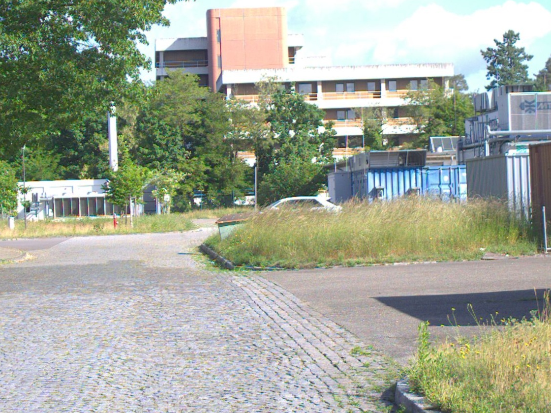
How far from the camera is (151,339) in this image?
18706 mm

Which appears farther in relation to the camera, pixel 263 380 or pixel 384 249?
pixel 384 249

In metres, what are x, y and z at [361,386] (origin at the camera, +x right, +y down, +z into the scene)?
(0.71, 1.48, 13.99)

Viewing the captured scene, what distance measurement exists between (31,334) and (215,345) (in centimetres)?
284

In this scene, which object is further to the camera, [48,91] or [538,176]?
[48,91]

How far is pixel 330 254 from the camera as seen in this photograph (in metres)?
37.2

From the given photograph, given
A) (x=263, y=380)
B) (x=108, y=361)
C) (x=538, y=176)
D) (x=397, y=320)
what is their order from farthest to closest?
(x=538, y=176), (x=397, y=320), (x=108, y=361), (x=263, y=380)

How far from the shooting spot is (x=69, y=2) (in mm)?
50808

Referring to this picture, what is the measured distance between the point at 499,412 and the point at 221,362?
235 inches

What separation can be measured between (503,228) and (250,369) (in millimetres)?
23559

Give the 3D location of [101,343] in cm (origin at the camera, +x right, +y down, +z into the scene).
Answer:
(-185, 145, 1789)

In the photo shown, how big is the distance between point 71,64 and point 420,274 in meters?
23.2

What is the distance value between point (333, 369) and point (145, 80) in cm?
3854

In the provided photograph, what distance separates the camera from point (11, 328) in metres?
20.5

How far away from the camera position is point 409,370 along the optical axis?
49.2ft

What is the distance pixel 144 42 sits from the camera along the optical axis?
191ft

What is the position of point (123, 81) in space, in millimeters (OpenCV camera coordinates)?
(-4961, -4081, 55104)

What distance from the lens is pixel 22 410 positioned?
39.9 feet

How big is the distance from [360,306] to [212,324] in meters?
3.25

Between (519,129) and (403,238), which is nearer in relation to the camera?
(403,238)

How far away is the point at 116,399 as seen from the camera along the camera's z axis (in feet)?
42.3

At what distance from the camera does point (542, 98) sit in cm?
7091

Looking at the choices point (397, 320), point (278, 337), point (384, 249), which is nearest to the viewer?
point (278, 337)
